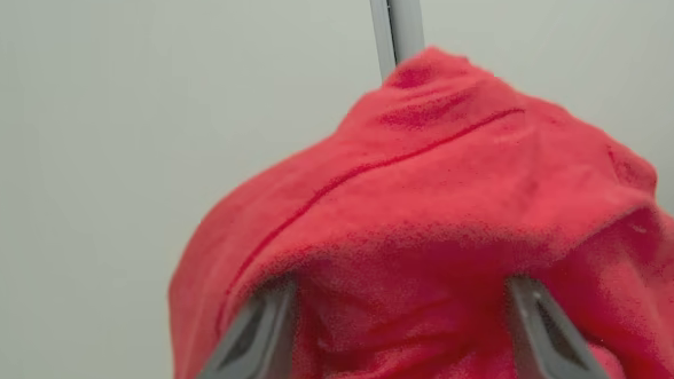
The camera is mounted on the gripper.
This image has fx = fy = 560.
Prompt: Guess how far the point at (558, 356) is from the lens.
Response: About 7.9 cm.

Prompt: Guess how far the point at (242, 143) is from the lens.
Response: About 65.5 cm.

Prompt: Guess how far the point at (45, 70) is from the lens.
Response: About 55.2 cm.

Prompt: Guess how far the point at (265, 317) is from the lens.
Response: About 9.5 cm.

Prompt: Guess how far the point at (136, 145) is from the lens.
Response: About 59.8 cm.

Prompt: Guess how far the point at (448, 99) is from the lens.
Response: About 12.2 cm.

